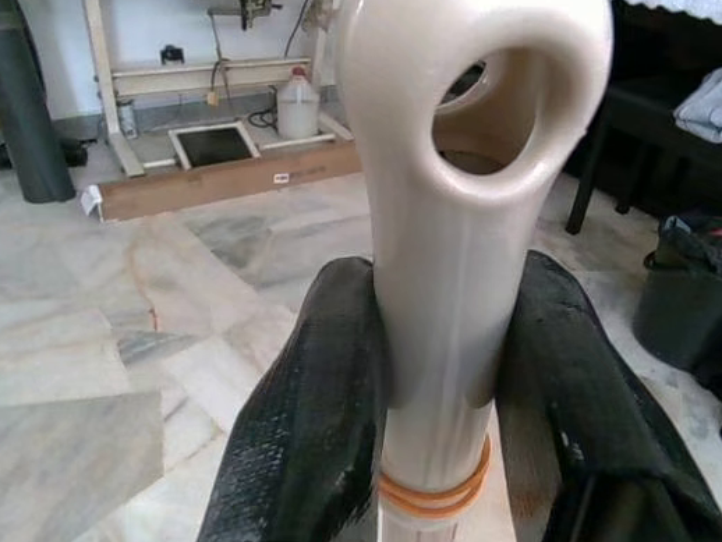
is the point at column 95, row 516 further away than 60 centimetres from cam
Write 1 for yes and 0 for no.
Answer:
1
is the point at column 474, row 349 further away than 6.3 centimetres from cam
Write 1 for yes and 0 for no.
Answer:
1
is the point at column 474, row 330 further away than 20 centimetres from cam
Write 1 for yes and 0 for no.
Answer:
0
is the point at column 404, row 443 further away than 4 centimetres from cam
Write 1 for yes and 0 for no.
Answer:
1
is the point at column 719, row 250 further away than 220 centimetres from cam
Write 1 for yes and 0 for no.
Answer:
0
is the point at column 552, row 342 further away than 10 centimetres from cam
Write 1 for yes and 0 for no.
Answer:
0
How far is the point at column 151, row 383 from where the picture was taken? No need to be exact.
Answer:
Its depth is about 111 centimetres.
